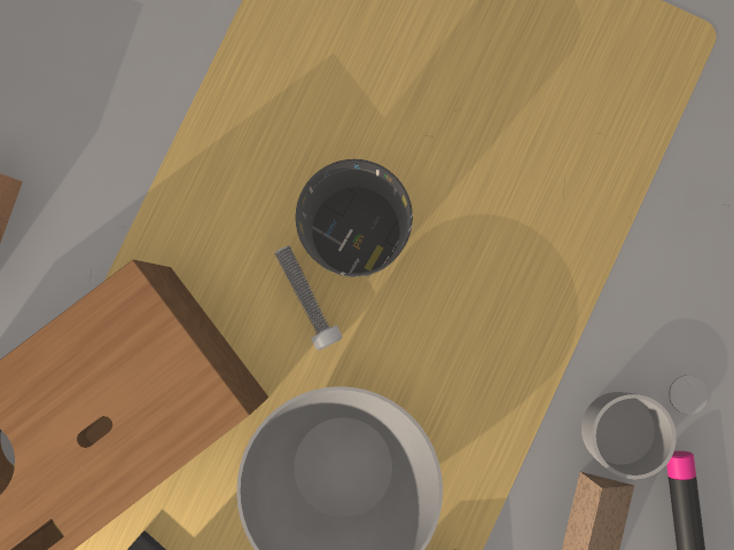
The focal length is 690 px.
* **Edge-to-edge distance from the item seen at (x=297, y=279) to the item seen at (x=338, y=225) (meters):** 0.011
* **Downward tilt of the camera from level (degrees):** 87
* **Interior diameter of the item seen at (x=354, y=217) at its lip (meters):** 0.063
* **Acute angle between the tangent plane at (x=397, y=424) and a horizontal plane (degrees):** 65
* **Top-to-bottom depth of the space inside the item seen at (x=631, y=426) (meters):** 0.023
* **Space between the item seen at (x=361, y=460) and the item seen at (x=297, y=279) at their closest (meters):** 0.033
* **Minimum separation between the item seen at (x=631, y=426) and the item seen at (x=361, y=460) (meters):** 0.102
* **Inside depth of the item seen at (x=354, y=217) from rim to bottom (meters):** 0.070
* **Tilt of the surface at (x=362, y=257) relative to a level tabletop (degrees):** 0
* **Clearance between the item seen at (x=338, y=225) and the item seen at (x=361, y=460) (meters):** 0.063
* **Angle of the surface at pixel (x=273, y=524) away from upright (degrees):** 23
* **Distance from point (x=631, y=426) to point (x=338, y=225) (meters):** 0.232
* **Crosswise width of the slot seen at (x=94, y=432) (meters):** 0.010
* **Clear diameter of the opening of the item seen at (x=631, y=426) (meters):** 0.047
